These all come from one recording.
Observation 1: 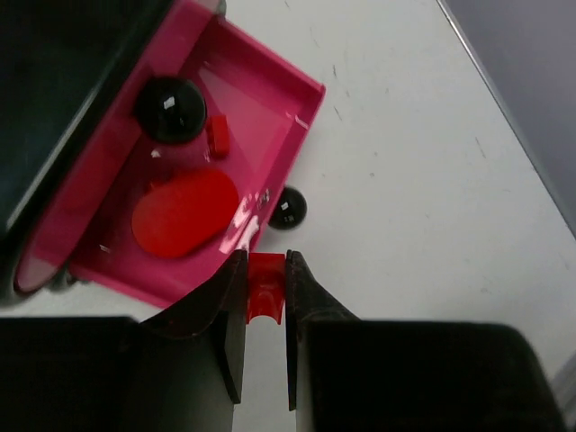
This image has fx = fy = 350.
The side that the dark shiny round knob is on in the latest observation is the left.
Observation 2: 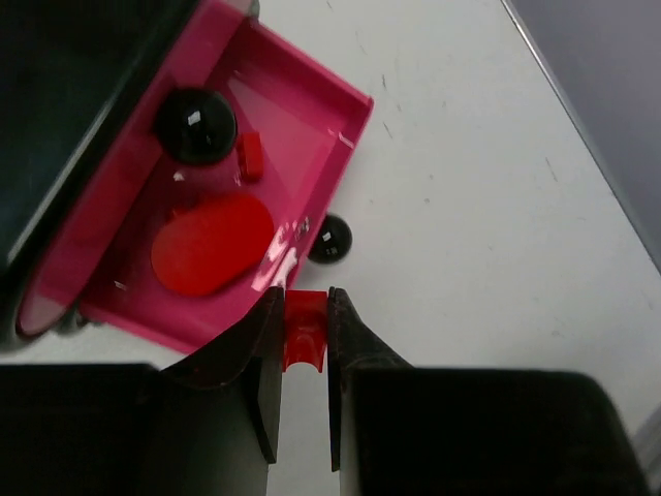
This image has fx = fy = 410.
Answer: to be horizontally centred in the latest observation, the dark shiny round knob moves right.
